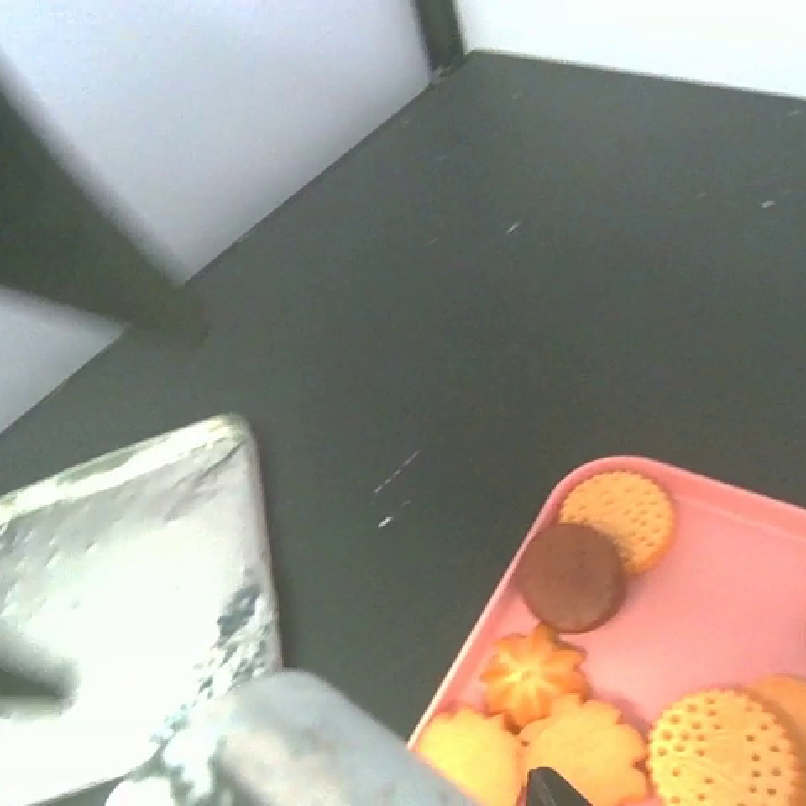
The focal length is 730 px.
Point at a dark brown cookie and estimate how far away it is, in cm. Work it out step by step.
Position in the image: (568, 578)
Edges: (527, 545), (617, 609)
Span in pixels = sqrt((617 - 527)**2 + (609 - 545)**2) = 110 px
Physical span ~ 4.3 cm
Depth = focal length * physical span / span in pixels = 730 * 4.3 / 110 = 28.5 cm
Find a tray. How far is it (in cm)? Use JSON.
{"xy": [717, 625], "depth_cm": 28.2}
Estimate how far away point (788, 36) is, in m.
0.494
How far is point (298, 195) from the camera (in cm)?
58.9
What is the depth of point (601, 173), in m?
0.493
